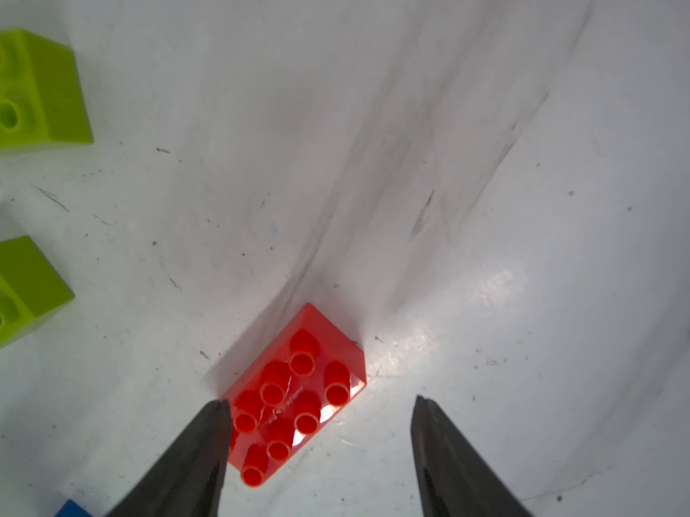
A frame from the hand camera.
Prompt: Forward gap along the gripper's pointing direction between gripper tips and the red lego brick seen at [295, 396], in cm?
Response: 1.8

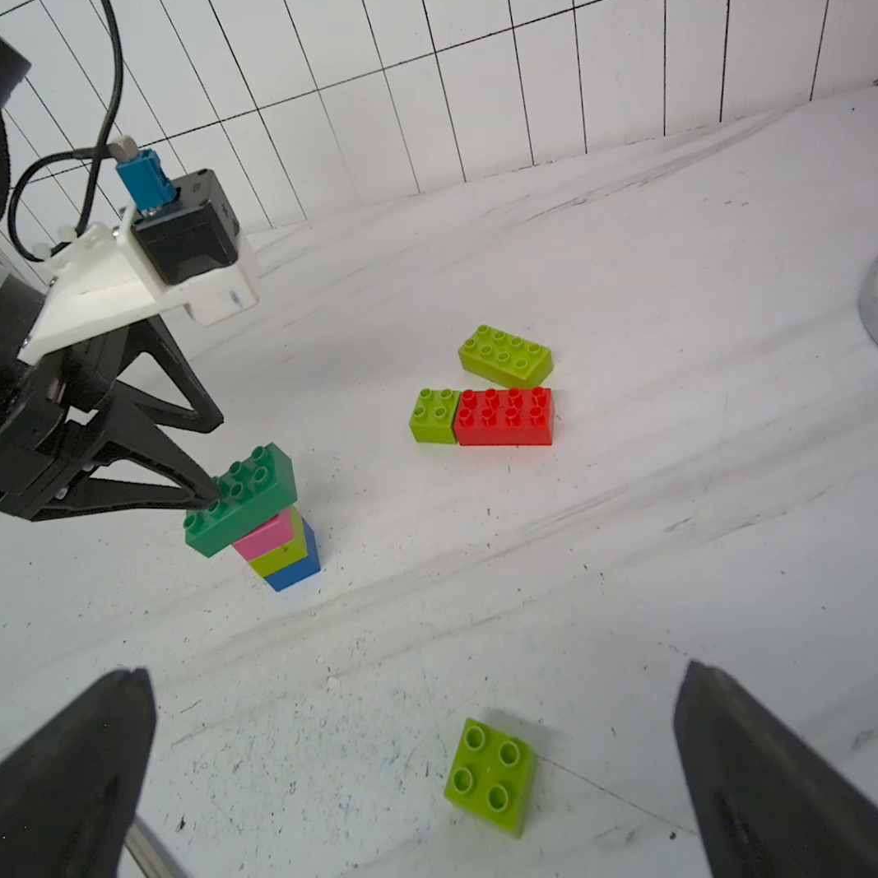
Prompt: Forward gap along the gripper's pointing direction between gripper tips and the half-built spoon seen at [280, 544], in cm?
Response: 19.5

